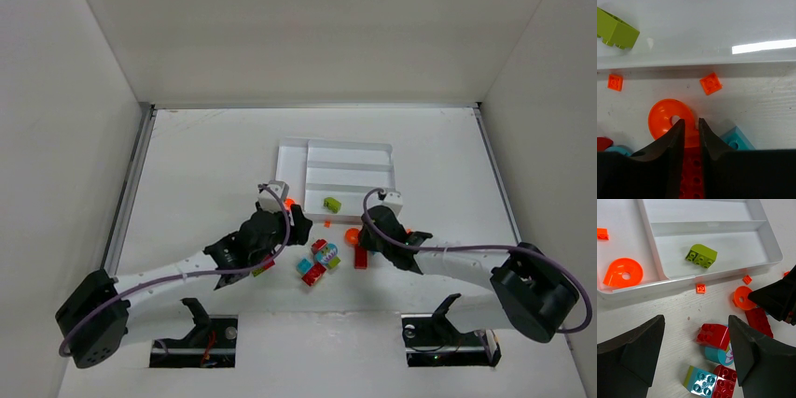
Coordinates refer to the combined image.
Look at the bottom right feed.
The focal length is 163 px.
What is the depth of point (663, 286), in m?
0.244
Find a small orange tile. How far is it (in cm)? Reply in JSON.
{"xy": [600, 233], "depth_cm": 23.8}
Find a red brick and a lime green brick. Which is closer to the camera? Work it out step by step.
Red brick: at (713, 335), depth ≈ 22.9 cm
Lime green brick: at (701, 256), depth ≈ 27.4 cm
Compare the depths: 22.9 < 27.4
Closer to the camera: red brick
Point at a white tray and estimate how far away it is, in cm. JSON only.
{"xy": [766, 238], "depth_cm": 37.2}
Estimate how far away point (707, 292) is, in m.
0.298
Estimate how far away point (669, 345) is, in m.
0.251
